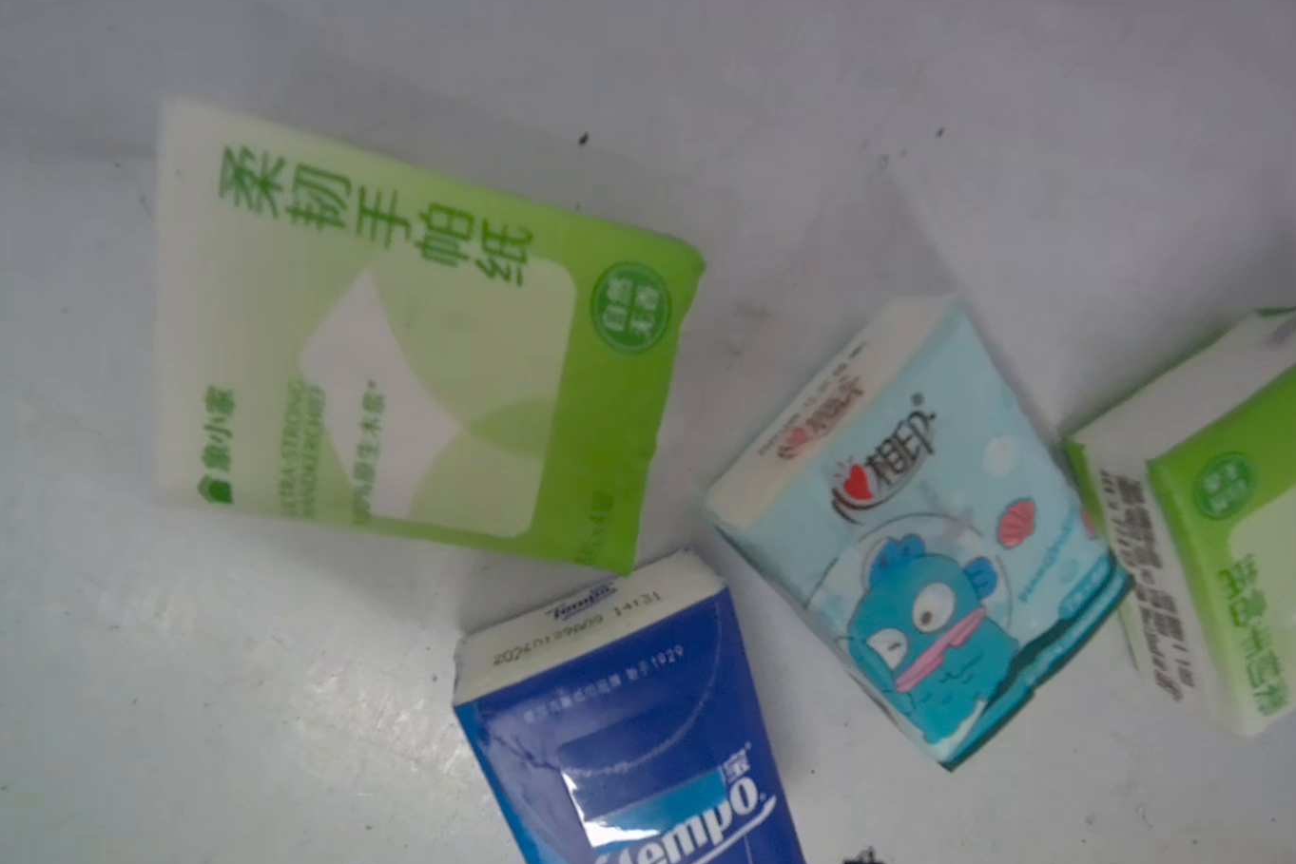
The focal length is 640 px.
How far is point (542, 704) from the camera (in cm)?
11.0
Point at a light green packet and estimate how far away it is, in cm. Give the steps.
Location: (419, 334)
Endpoints: (158, 295), (662, 414)
Apparent span = √((662 - 158)² + (414 - 295)²) = 518 px
True span ≈ 7.0 cm
Depth = focal length × true span / apparent span = 640 × 7.0 / 518 = 8.6 cm
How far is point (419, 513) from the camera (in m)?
0.096
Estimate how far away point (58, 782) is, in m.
0.125
